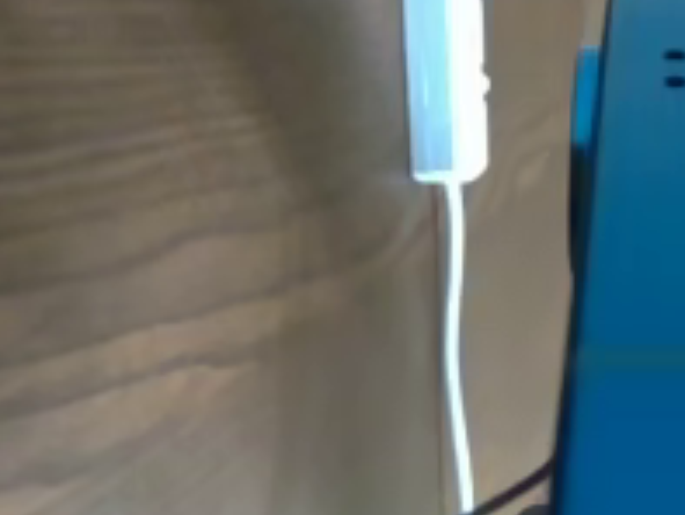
Is the spot at pixel (12,290) located more distant from the camera compared to the phone at (658,346)?
Answer:
Yes.
Let me know the depth of the spot at pixel (519,85).
Answer:
Depth: 30.0 in.
Say which is nearer to the lens: the spot at pixel (60,1) or the spot at pixel (314,488).
Answer:
That's the spot at pixel (60,1).
In this image, which is closer: the spot at pixel (213,304) or the spot at pixel (405,262)?
Answer:
Looks like the spot at pixel (213,304).
How far is it from the spot at pixel (78,220) over to the phone at (658,346)?
Answer:
Straight line: 10.5 in.
